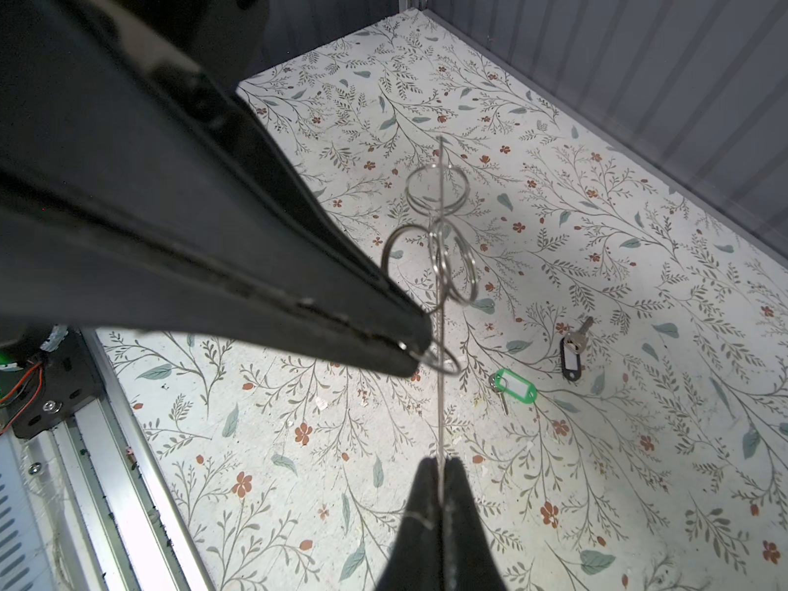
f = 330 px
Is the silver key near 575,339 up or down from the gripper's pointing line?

down

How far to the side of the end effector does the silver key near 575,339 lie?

161 mm to the right

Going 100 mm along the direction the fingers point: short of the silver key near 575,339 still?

yes

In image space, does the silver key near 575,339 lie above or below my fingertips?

above

